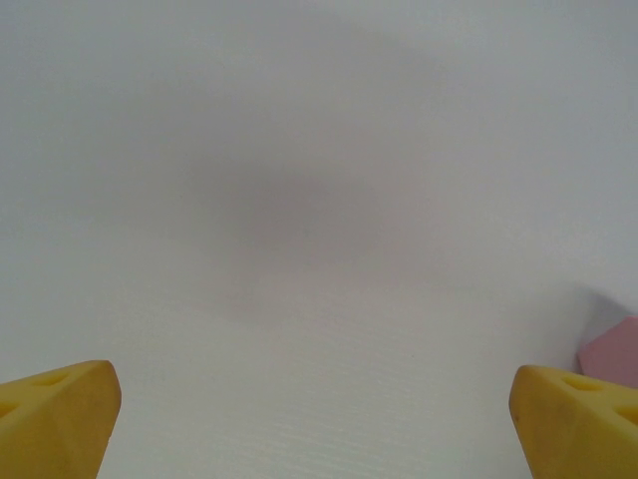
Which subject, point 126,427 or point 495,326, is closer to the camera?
point 126,427

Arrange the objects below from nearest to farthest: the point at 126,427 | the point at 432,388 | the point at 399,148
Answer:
the point at 126,427 < the point at 432,388 < the point at 399,148

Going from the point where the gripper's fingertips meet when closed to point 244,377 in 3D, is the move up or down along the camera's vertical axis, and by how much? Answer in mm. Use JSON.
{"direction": "down", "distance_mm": 40}

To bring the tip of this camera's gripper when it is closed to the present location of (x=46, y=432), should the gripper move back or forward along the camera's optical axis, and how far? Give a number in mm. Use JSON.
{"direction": "back", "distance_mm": 23}

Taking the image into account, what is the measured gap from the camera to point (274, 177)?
9.58 inches

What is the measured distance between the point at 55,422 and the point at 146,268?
151 mm

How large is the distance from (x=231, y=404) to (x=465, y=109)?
253 millimetres

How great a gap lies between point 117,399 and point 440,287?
0.657 ft

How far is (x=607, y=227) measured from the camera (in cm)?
28.8

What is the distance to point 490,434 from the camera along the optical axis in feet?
0.75

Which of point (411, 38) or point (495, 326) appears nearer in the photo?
point (495, 326)

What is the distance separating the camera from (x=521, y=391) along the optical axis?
0.297ft

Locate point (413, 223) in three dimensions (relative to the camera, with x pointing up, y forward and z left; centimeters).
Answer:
(1.1, 25.6, -6.4)

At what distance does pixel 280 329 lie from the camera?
0.725 ft

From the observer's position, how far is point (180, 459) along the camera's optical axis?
0.19m

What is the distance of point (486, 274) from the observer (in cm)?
25.7

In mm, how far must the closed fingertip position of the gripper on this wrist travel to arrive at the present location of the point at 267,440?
133

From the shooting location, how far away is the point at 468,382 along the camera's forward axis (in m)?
0.24

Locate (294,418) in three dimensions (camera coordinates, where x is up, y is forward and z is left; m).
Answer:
(-0.096, 0.208, 0.011)

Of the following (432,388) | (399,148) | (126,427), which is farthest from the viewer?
(399,148)

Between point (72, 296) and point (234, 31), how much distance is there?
0.639ft

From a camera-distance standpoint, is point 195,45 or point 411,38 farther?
point 411,38

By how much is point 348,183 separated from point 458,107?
108 millimetres

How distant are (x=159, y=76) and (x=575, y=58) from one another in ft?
1.08

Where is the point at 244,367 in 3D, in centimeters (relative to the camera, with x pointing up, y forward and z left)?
(-6.9, 21.2, 3.8)

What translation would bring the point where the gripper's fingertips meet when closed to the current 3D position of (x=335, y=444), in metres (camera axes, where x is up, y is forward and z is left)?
(-0.075, 0.116, -0.009)

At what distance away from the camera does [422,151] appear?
270 millimetres
